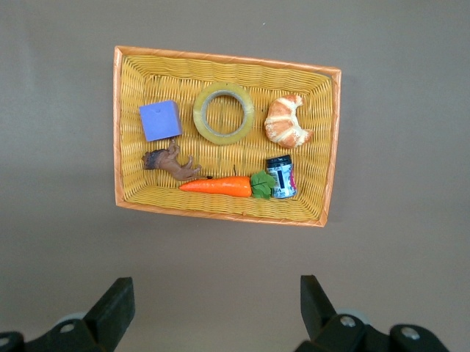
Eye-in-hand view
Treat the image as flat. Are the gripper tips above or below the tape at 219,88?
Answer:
below
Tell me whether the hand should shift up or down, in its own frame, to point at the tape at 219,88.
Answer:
up
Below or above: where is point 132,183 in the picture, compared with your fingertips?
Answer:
above
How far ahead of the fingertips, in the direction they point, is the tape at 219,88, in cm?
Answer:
36.2
